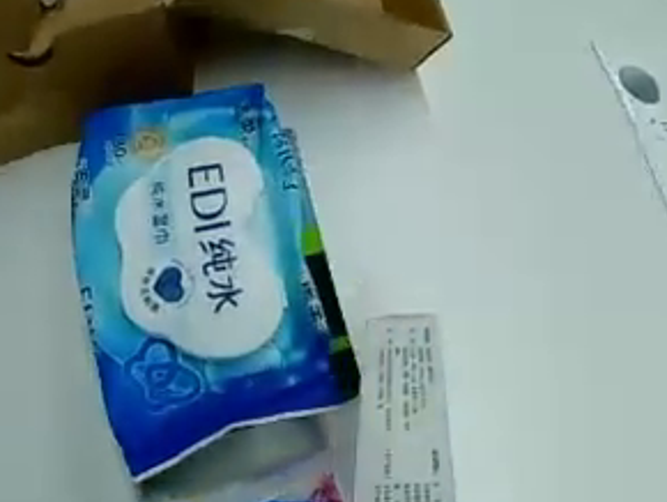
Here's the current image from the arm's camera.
Along the camera's viewing axis, the point at (477, 383) is 231 millimeters out.
The depth of the point at (129, 123) is 232 millimeters.
The distance separating the point at (353, 166) and the point at (654, 413) is roughly 228 millimeters.
Straight-line distance, the point at (449, 148) to the point at (185, 130): 152 millimeters.
Comparing the point at (185, 130) with the point at (449, 148), the nearer to the camera is the point at (185, 130).
The point at (654, 413) is at a depth of 224 millimeters.
